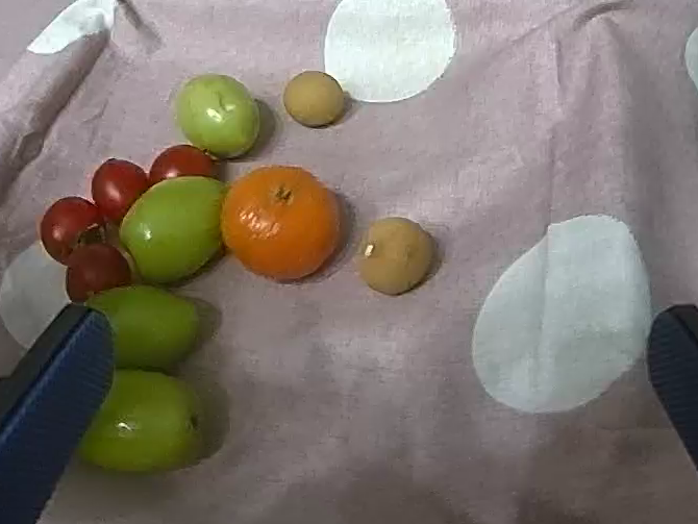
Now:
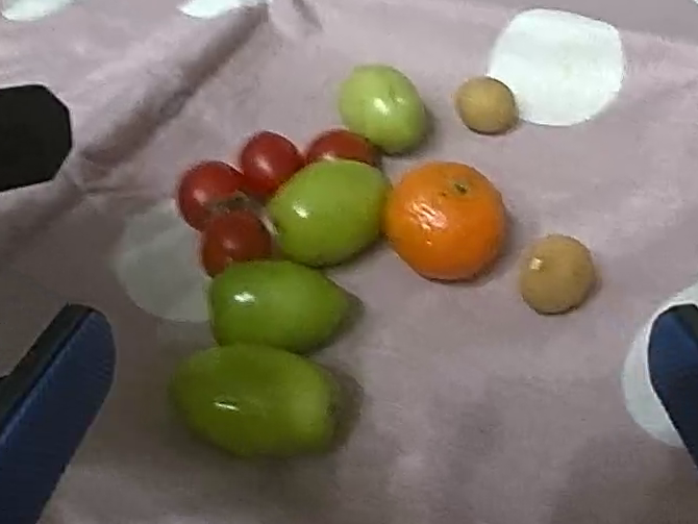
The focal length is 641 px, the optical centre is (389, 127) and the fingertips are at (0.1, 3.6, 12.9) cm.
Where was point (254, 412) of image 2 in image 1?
[128, 432]
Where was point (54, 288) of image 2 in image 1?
out of view
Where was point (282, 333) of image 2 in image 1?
[142, 355]
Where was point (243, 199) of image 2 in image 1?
[99, 230]
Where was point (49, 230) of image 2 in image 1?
out of view
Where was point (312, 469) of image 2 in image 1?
[188, 478]
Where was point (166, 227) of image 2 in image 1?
[38, 268]
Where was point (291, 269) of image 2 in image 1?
[143, 291]
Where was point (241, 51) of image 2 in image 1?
[87, 81]
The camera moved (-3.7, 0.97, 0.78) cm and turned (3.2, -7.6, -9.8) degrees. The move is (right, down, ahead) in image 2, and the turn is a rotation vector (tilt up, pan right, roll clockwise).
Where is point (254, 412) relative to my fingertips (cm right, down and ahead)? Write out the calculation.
Same point in image 1: (128, 432)
Lens distortion: too large to triangulate
Estimated depth ≈ 16.4 cm
Right of the camera ≈ -3.8 cm
Down from the camera ≈ 8.0 cm
From the fingertips = (right, down, depth) − fingertips = (-3.8, 8.0, 16.4) − (0.1, 3.6, 12.9) = (-3.9, 4.4, 3.5) cm
Is that point where the fingertips would close? no
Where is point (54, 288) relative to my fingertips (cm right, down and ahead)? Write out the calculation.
Same point in image 1: out of view, so can't triangulate
Estimated depth ≈ 21.7 cm
Right of the camera ≈ -12.9 cm
Down from the camera ≈ 6.2 cm
From the fingertips = (right, down, depth) − fingertips = (-12.9, 6.2, 21.7) − (0.1, 3.6, 12.9) = (-13.0, 2.6, 8.8) cm
Is that point where the fingertips would close? no
